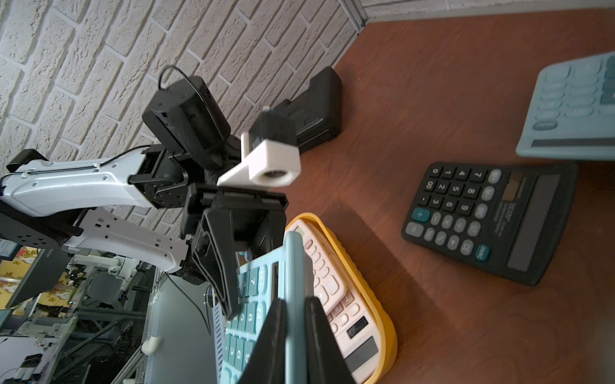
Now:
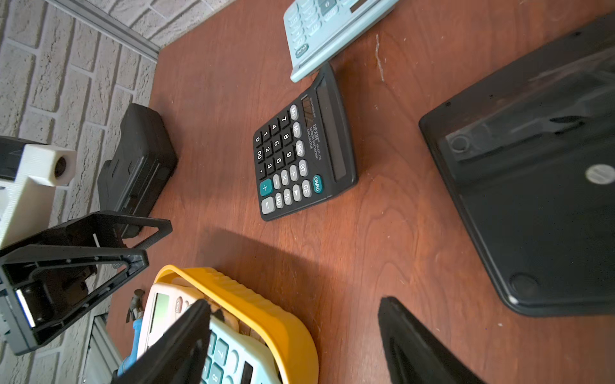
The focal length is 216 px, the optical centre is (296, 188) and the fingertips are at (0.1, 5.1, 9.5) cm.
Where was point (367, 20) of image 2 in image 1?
out of view
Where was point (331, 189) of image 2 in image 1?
[496, 269]
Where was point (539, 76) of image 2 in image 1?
out of view
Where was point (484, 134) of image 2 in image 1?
out of view
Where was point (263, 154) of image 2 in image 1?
[434, 186]
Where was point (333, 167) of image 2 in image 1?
[510, 252]
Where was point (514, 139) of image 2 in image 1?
out of view
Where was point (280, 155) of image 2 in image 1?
[454, 201]
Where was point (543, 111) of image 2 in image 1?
out of view
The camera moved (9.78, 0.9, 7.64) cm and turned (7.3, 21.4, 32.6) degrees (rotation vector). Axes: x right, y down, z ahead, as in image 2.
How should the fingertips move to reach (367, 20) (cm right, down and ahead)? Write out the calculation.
Match in image 1: out of view, so can't triangulate
Estimated depth: about 19.4 cm
Right of the camera: about 6.4 cm
Down from the camera: about -14.1 cm
From the fingertips = (right, down, depth) - fingertips = (6.4, -14.1, 19.4) - (0.1, 5.1, 9.5) = (6.3, -19.2, 9.9) cm
If I closed now, would that point be between the fingertips? no
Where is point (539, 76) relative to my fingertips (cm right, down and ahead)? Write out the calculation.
Match in image 1: out of view, so can't triangulate
Estimated depth: about 12.8 cm
Right of the camera: about 14.5 cm
Down from the camera: about -6.2 cm
From the fingertips = (right, down, depth) - fingertips = (14.5, -6.2, 12.8) - (0.1, 5.1, 9.5) = (14.4, -11.3, 3.3) cm
If I closed now, would that point be between the fingertips? no
